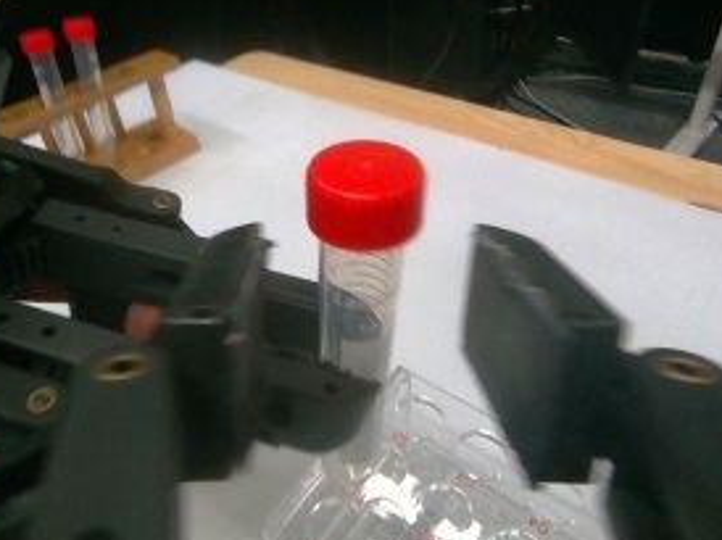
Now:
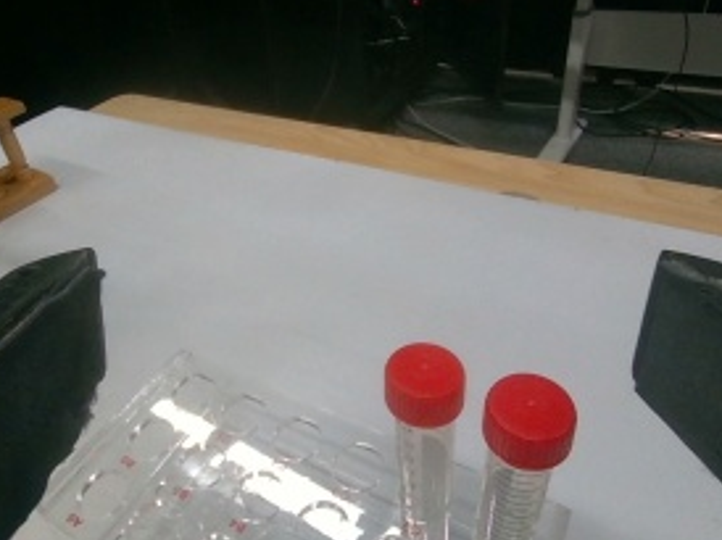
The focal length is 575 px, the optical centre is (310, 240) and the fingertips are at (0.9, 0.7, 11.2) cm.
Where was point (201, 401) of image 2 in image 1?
[426, 428]
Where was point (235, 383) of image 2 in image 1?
[463, 414]
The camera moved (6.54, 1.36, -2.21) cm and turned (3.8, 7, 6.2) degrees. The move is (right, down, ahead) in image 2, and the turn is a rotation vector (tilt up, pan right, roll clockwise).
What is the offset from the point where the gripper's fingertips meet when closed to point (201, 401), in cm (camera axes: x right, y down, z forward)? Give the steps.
Same point in image 1: (426, 428)
Lens distortion: small
Without the rotation = (426, 428) rotated by (-3.8, -7, -6.2) degrees = (378, 457)
Disparity in x = 378 − 201 = 177 px
Pixels from centre = 378 − 310 = 68 px
Depth = (focal length × move right − pixels from centre × move ahead) / disparity = (575 × 6.54 − 68 × (-2.21)) / 177 = (3760.5 − (-150.28)) / 177 = 3910.78 / 177 = 22.1 cm
Right of the camera = (x − centre x) × depth / focal length = (201 − 310) × 22.1 / 575 = -4.2 cm
Down from the camera = (y − centre y) × depth / focal length = (401 − 240) × 22.1 / 575 = 6.2 cm
Offset = (right, down, depth) − fingertips = (-4.2, 6.2, 22.1) − (0.9, 0.7, 11.2) = (-5.1, 5.5, 10.9) cm
If I closed now, would that point be between the fingertips? no
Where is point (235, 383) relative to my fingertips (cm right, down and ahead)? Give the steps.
Same point in image 1: (463, 414)
Lens distortion: small
Without the rotation = (463, 414) rotated by (-3.8, -7, -6.2) degrees = (412, 437)
Disparity in x = 412 − 235 = 177 px
Pixels from centre = 412 − 310 = 102 px
Depth = (focal length × move right − pixels from centre × move ahead) / disparity = (575 × 6.54 − 102 × (-2.21)) / 177 = (3760.5 − (-225.42)) / 177 = 3985.92 / 177 = 22.5 cm
Right of the camera = (x − centre x) × depth / focal length = (235 − 310) × 22.5 / 575 = -2.9 cm
Down from the camera = (y − centre y) × depth / focal length = (383 − 240) × 22.5 / 575 = 5.6 cm
Offset = (right, down, depth) − fingertips = (-2.9, 5.6, 22.5) − (0.9, 0.7, 11.2) = (-3.8, 4.9, 11.3) cm
If I closed now, would that point be between the fingertips? no
